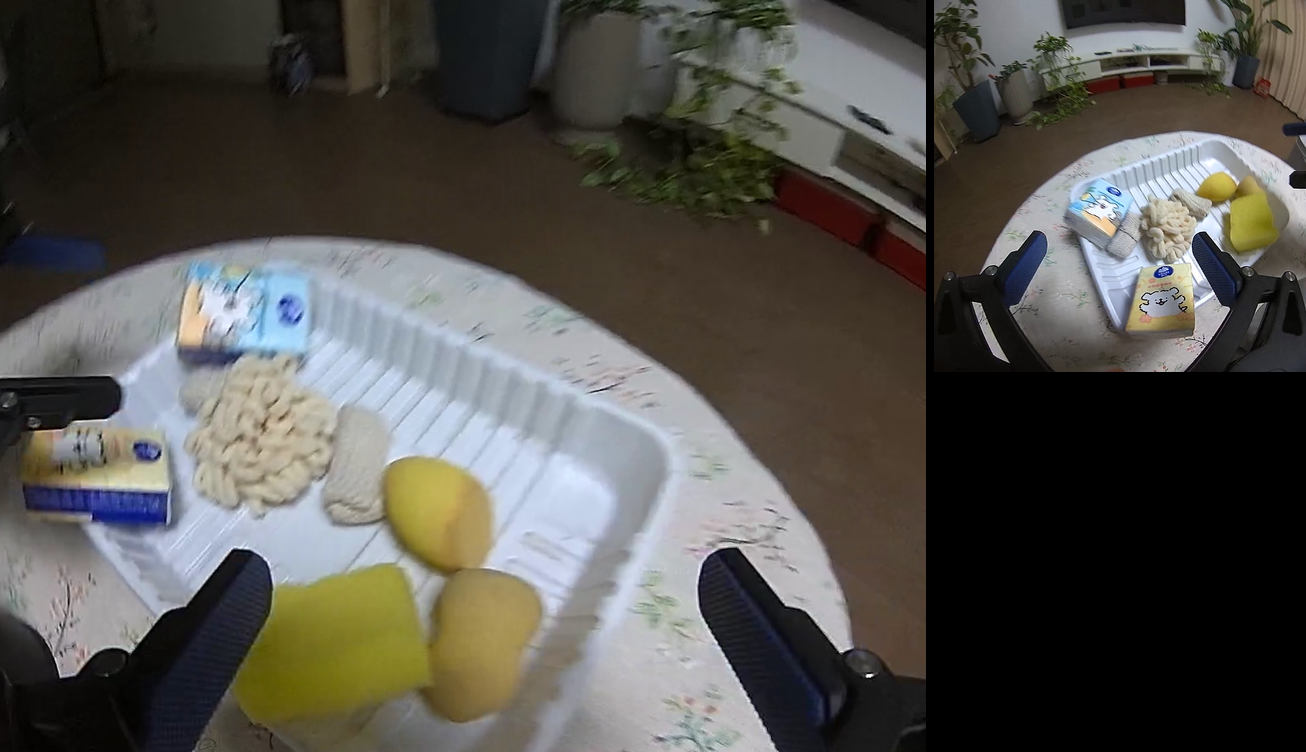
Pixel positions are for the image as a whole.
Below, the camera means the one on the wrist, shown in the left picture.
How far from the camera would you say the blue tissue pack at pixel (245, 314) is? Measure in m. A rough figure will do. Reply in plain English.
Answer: The camera is separated from the blue tissue pack at pixel (245, 314) by 0.3m.
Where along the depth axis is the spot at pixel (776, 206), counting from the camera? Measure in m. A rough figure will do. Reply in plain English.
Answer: The camera sees the spot at pixel (776, 206) at a depth of 1.4m.
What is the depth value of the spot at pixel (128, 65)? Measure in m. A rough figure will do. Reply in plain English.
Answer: The camera's distance to the spot at pixel (128, 65) comes out to 3.1m.
